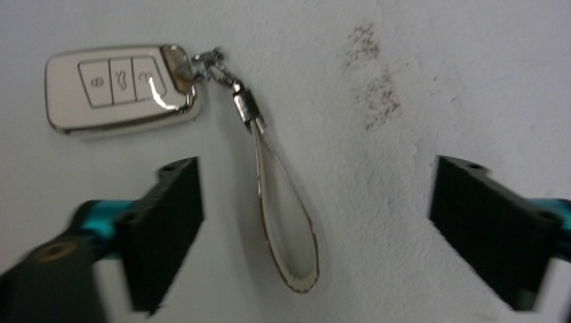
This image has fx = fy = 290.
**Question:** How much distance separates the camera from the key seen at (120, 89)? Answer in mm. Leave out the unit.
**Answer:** 137

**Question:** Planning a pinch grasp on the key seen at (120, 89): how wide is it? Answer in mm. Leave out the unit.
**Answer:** 41

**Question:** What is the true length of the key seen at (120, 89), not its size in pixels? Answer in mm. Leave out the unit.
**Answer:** 68

